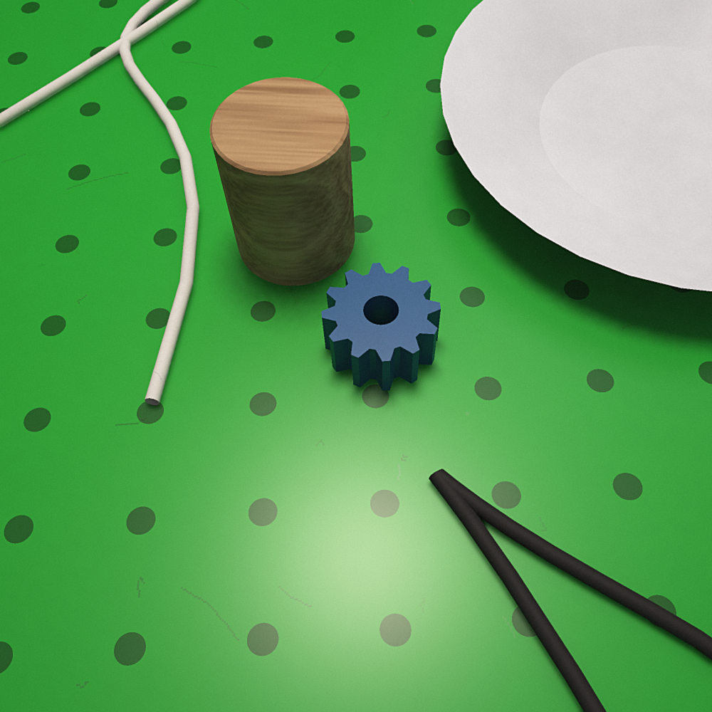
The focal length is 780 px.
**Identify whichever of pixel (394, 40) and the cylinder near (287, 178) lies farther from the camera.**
That would be pixel (394, 40).

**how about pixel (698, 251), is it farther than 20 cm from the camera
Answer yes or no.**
Yes

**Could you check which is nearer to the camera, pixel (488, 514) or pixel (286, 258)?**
Pixel (488, 514) sits closer.

